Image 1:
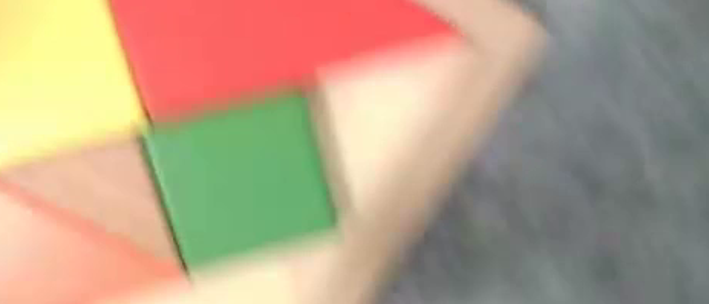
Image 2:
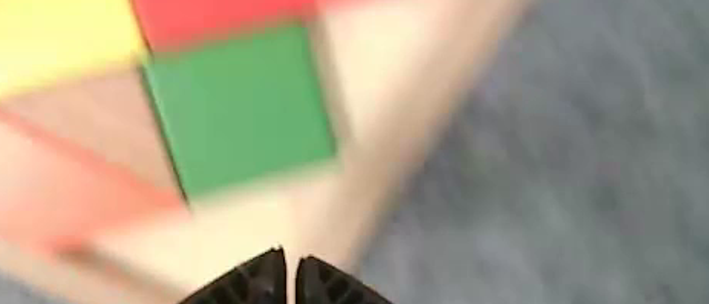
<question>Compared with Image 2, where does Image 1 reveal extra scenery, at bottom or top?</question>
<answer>top</answer>
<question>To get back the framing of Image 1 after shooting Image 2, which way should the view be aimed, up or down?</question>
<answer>up</answer>
